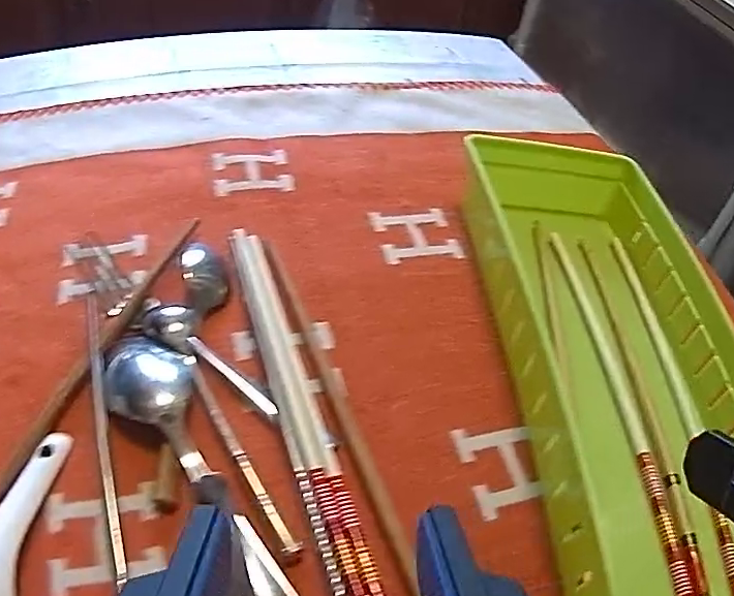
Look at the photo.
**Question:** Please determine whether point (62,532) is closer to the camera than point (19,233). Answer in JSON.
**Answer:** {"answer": true}

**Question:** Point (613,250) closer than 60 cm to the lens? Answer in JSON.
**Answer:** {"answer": true}

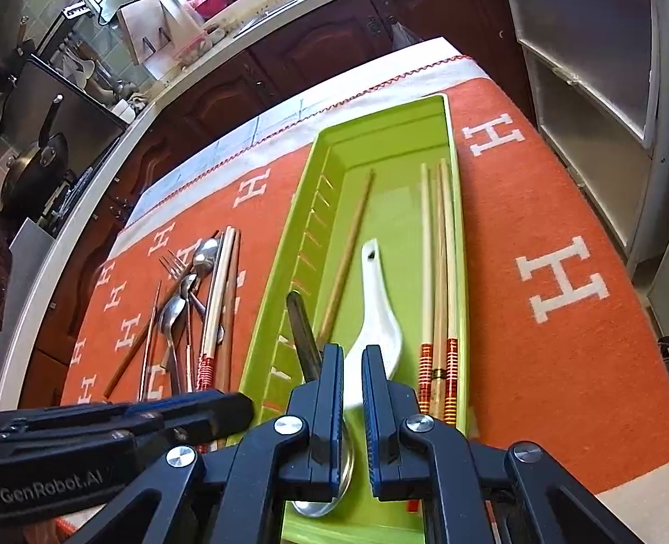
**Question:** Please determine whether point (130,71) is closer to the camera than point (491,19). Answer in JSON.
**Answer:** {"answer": false}

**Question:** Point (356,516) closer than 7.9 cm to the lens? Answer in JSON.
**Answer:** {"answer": false}

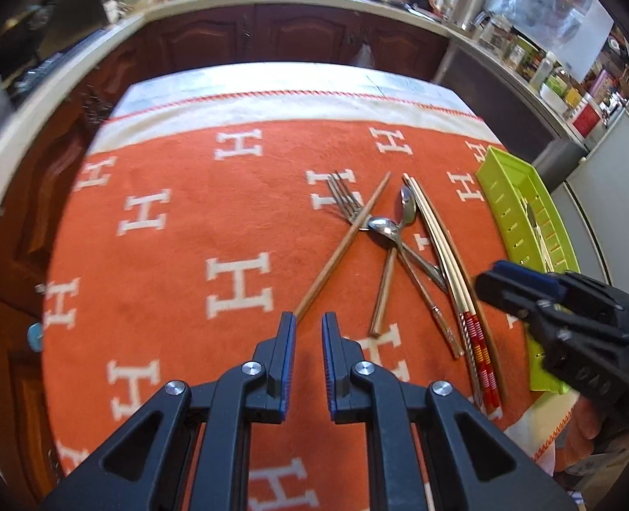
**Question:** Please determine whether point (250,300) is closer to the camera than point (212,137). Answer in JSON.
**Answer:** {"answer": true}

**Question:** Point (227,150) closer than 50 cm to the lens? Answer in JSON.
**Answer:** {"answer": true}

